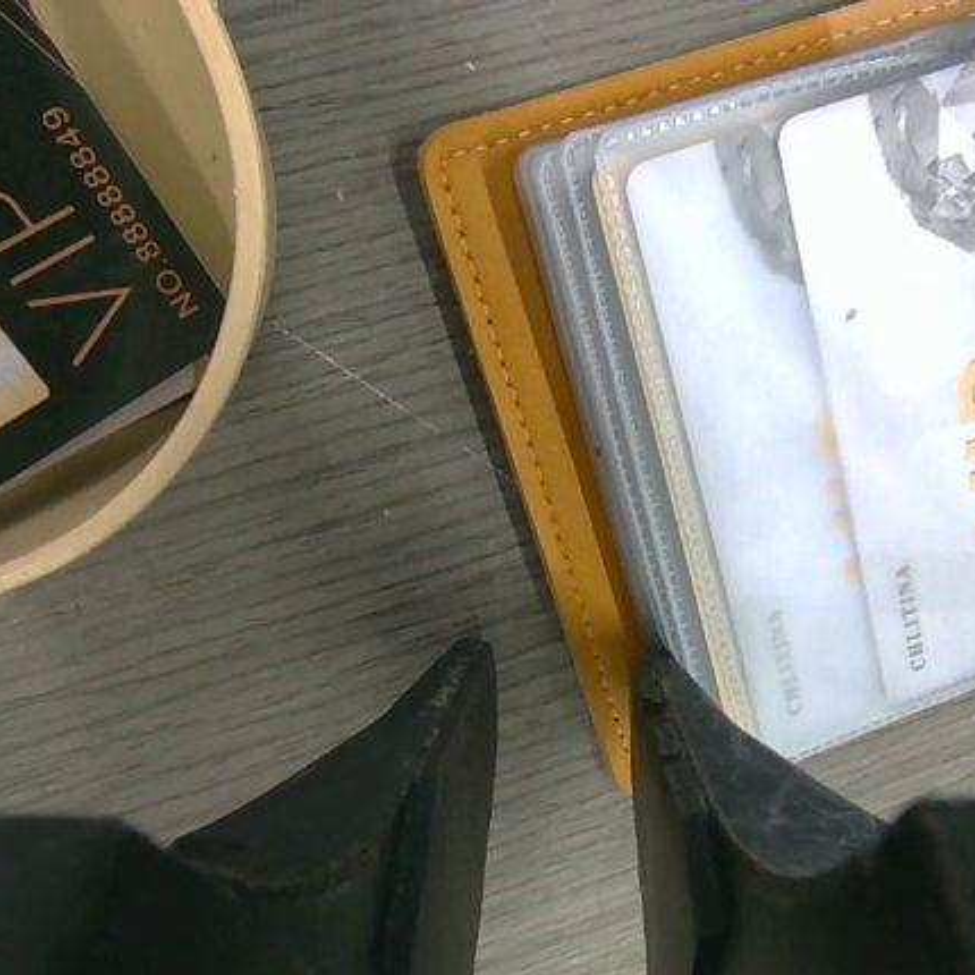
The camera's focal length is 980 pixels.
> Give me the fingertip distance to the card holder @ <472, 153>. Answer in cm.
7.4 cm.
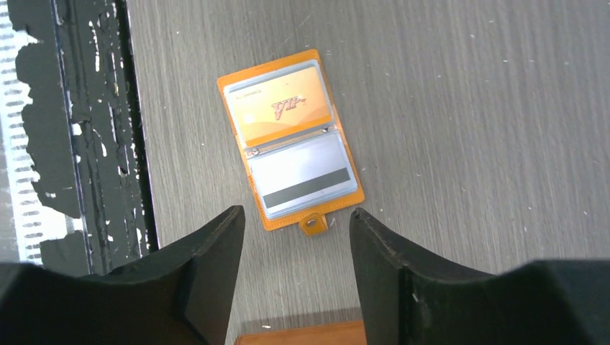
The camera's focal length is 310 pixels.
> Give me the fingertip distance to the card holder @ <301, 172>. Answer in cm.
15.2 cm.
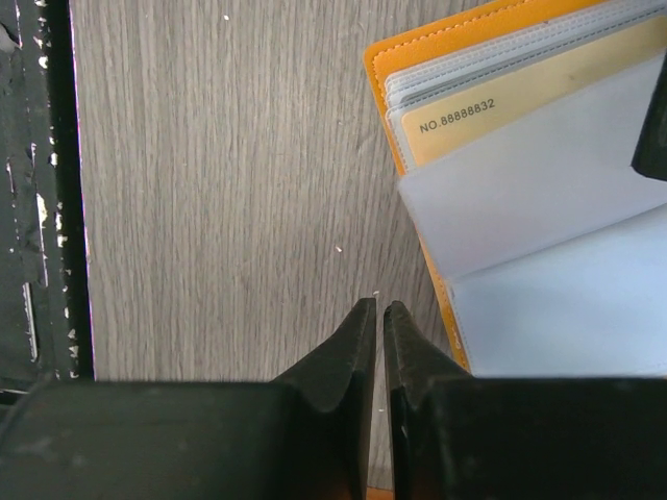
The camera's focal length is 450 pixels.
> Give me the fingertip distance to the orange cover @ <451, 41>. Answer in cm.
9.2 cm.
